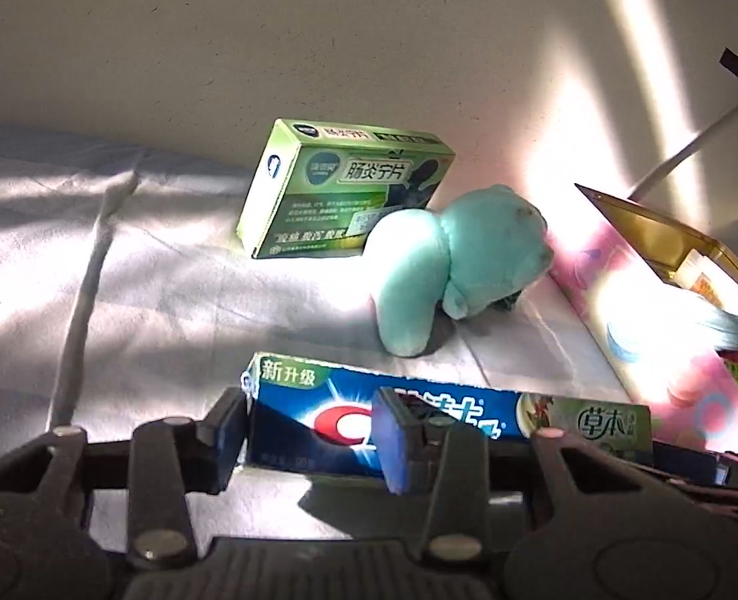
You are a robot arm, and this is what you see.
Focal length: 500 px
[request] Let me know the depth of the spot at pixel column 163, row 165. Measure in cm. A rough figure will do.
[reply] Close to 32 centimetres.
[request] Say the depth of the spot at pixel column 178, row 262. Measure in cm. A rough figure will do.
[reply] 25 centimetres.
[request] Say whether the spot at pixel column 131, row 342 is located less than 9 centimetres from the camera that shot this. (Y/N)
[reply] N
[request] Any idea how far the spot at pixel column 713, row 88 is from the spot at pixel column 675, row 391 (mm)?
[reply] About 307 millimetres, straight-line.
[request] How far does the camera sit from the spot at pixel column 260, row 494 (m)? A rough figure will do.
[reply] Its depth is about 0.17 metres.
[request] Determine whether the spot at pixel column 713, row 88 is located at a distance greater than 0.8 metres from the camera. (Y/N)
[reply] N
